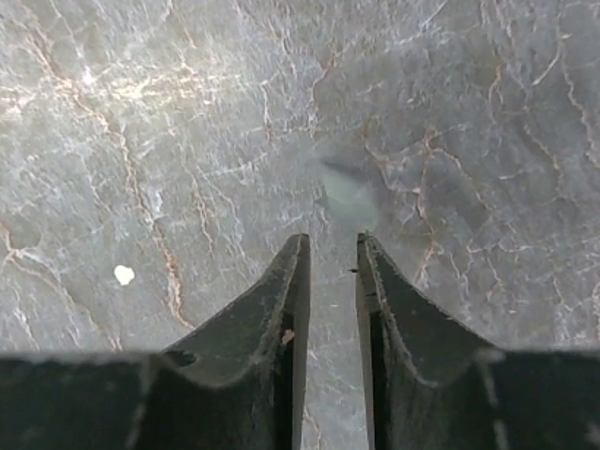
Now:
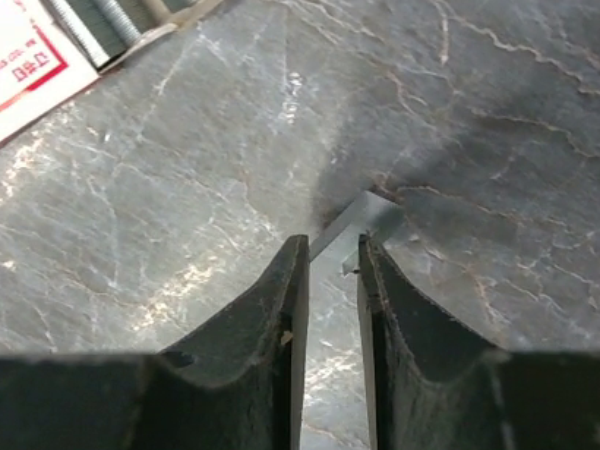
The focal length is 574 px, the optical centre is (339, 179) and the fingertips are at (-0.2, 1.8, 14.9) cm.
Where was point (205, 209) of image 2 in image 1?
[268, 70]
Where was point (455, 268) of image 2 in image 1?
[424, 228]
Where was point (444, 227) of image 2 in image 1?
[442, 194]
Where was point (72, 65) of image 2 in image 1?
out of view
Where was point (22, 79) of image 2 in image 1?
out of view
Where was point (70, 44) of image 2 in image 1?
out of view
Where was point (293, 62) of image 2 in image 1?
[445, 13]
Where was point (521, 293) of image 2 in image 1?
[452, 269]
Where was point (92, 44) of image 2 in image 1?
out of view
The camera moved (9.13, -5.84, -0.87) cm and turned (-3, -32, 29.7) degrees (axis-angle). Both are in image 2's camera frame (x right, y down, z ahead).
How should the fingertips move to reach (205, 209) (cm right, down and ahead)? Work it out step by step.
Match in image 1: (268, 70)
Lens distortion: small
With the camera's turn undone = (268, 70) rotated by (3, 32, -29.7) degrees = (531, -2)
Parallax in x = 531 − 205 = 326 px
Pixels from centre = 531 − 339 = 192 px
Depth = (focal length × move right − pixels from centre × move ahead) ÷ parallax = (574 × 9.13 − 192 × (-0.87)) ÷ 326 = (5240.62 − (-167.04)) ÷ 326 = 5407.66 ÷ 326 = 16.6 cm
Right of the camera = (x − centre x) × depth ÷ focal length = (205 − 339) × 16.6 ÷ 574 = -3.9 cm
Down from the camera = (y − centre y) × depth ÷ focal length = (209 − 179) × 16.6 ÷ 574 = 0.9 cm
From the fingertips = (right, down, depth) − fingertips = (-3.9, 0.9, 16.6) − (-0.2, 1.8, 14.9) = (-3.7, -0.9, 1.7) cm
Would the fingertips close on that exact spot? no
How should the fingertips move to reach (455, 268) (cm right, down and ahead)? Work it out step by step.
Match in image 1: (424, 228)
Lens distortion: small
With the camera's turn undone = (424, 228) rotated by (3, 32, -29.7) degrees = (820, 45)
Parallax in x = 820 − 455 = 365 px
Pixels from centre = 820 − 339 = 481 px
Depth = (focal length × move right − pixels from centre × move ahead) ÷ parallax = (574 × 9.13 − 481 × (-0.87)) ÷ 365 = (5240.62 − (-418.47)) ÷ 365 = 5659.09 ÷ 365 = 15.5 cm
Right of the camera = (x − centre x) × depth ÷ focal length = (455 − 339) × 15.5 ÷ 574 = 3.1 cm
Down from the camera = (y − centre y) × depth ÷ focal length = (268 − 179) × 15.5 ÷ 574 = 2.4 cm
From the fingertips = (right, down, depth) − fingertips = (3.1, 2.4, 15.5) − (-0.2, 1.8, 14.9) = (3.3, 0.6, 0.6) cm
Would the fingertips close on that exact spot? maybe
